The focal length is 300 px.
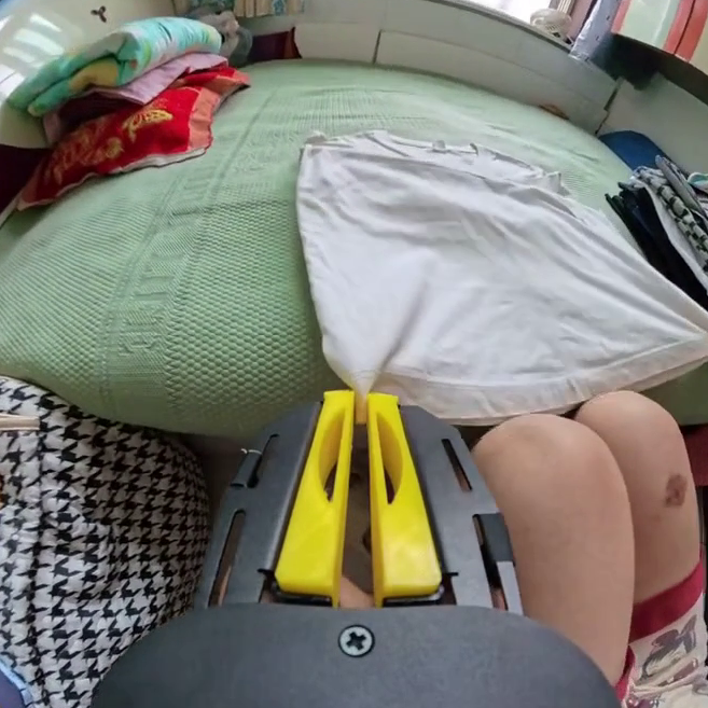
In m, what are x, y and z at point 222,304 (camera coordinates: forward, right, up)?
(0.308, -0.138, 0.056)

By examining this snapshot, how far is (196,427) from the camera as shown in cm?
29.1

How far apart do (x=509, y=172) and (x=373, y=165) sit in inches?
12.44

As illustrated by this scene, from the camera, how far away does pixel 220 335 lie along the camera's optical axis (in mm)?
292

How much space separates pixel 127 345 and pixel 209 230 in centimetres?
18.3

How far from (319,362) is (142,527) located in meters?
0.379

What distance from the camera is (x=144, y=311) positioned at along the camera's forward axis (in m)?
0.288

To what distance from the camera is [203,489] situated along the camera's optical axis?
21.22 inches

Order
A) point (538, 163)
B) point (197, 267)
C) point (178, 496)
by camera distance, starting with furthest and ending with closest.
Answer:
point (538, 163), point (178, 496), point (197, 267)

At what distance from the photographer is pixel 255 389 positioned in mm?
287

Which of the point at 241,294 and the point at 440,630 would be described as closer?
the point at 440,630

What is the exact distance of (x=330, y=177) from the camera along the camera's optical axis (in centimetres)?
38.5

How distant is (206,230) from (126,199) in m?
0.212

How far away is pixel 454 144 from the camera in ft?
1.796

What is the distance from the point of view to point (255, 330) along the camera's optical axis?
298 millimetres

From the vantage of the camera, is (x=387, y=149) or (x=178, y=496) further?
(x=387, y=149)

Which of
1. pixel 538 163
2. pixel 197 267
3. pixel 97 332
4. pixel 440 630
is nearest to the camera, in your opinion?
pixel 440 630

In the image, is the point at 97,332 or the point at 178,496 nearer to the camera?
the point at 97,332

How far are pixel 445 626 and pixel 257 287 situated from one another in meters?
0.334

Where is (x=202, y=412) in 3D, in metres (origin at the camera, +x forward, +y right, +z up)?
(0.283, -0.155, -0.054)

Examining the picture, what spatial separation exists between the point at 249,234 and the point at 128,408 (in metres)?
0.249

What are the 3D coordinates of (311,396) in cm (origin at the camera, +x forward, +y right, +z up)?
(29.1, -4.1, -4.0)

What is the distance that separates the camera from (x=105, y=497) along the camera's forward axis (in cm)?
28.6
